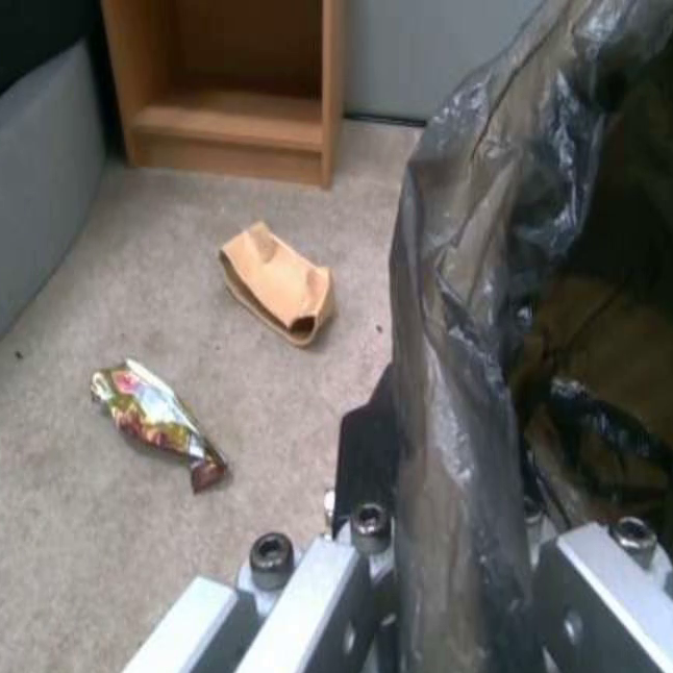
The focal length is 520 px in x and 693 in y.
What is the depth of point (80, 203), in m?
0.813
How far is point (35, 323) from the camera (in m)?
0.691
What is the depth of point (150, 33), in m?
0.985
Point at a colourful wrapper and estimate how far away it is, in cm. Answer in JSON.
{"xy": [143, 404], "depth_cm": 59.4}
